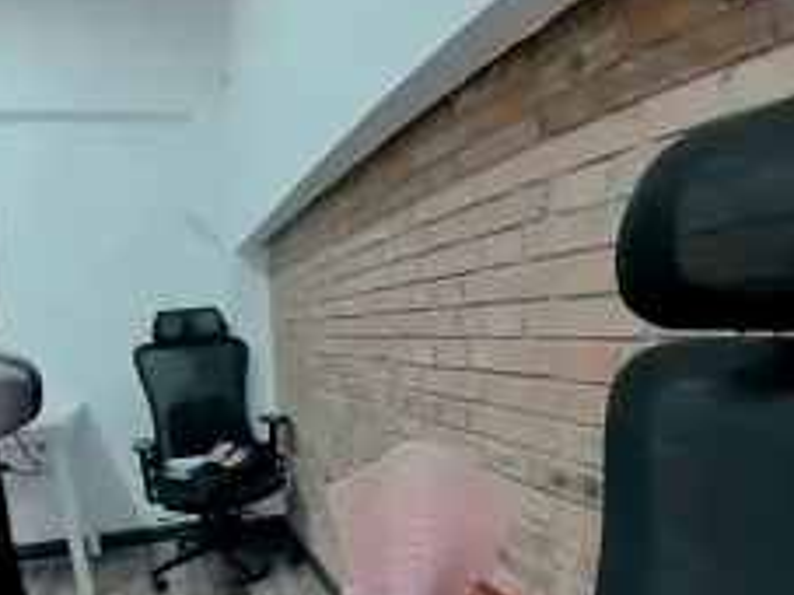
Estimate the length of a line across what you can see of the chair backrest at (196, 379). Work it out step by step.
Physical size ≈ 49.4 cm
Edges: (145, 391), (248, 367)
Size in pixels = √((248 − 145)² + (391 − 367)²) = 106 px
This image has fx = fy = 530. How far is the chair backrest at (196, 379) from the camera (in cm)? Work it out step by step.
Depth = focal length × physical size ÷ size in pixels = 530 × 49.4 ÷ 106 = 247.0 cm
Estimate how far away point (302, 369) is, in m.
2.101
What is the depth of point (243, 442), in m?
2.232
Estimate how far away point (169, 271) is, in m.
2.496
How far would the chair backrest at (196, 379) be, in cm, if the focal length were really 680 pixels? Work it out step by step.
Depth = focal length × physical size ÷ size in pixels = 680 × 49.4 ÷ 106 = 316.9 cm
